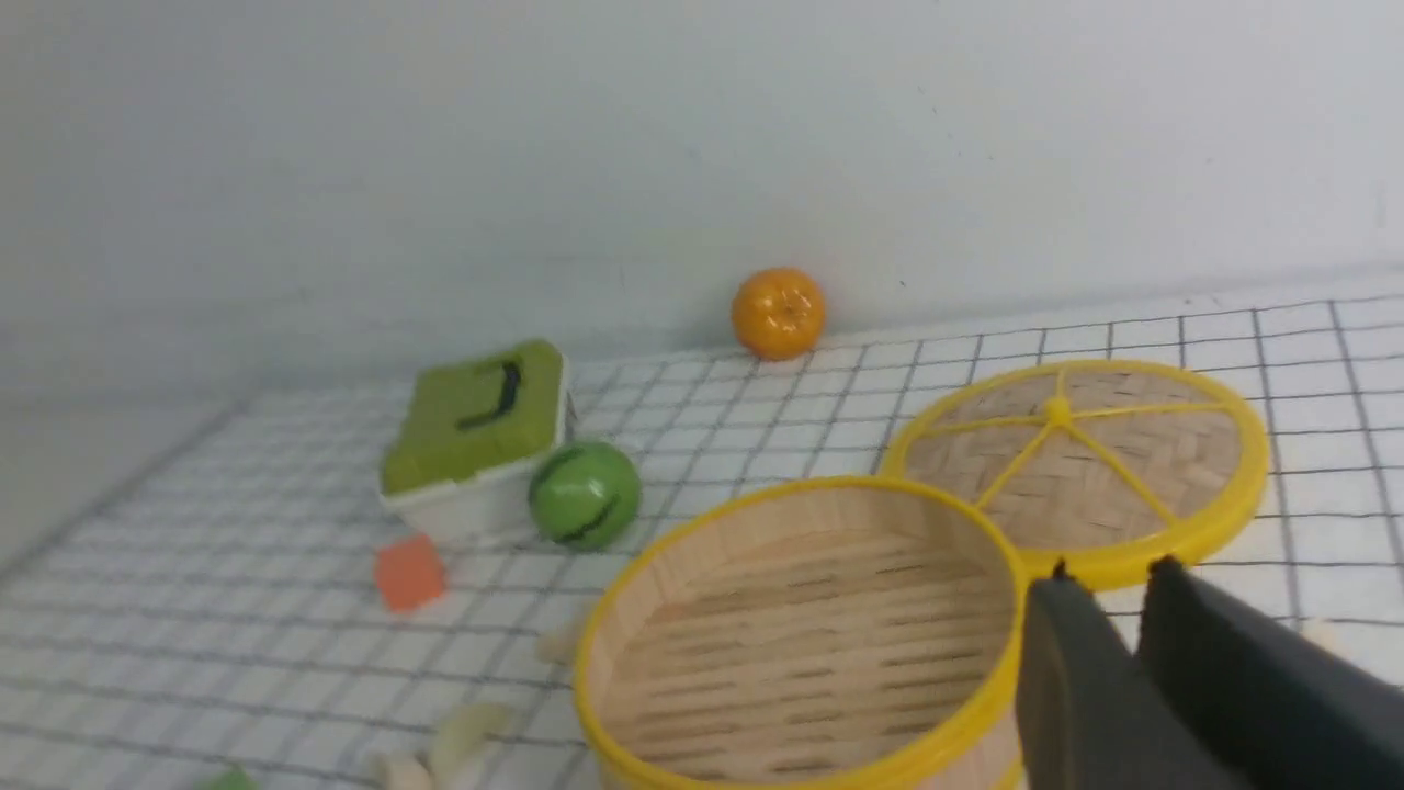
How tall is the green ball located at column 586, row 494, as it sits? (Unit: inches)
I'd say 2.7 in.
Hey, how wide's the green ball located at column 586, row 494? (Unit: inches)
3.0 in wide.
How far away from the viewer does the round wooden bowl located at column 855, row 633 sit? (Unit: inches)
The depth is 20.3 in.
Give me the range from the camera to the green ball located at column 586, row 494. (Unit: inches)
It's 25.8 in away.
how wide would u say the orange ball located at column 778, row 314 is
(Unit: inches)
3.1 in, roughly.
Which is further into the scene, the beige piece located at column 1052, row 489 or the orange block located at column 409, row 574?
Probably the orange block.
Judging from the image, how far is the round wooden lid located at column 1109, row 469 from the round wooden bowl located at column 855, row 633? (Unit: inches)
Estimated: 7.0 in.
